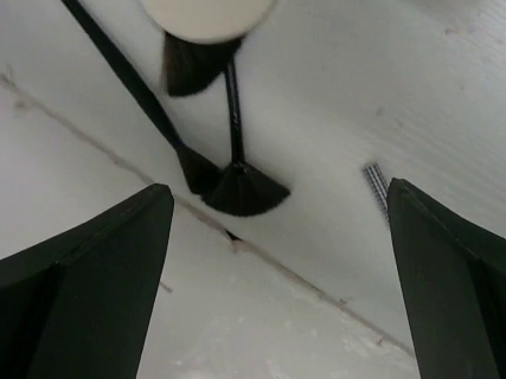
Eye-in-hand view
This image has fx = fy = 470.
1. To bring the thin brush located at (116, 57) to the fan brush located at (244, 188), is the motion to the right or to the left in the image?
Right
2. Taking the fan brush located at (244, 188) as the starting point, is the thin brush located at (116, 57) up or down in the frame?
Up
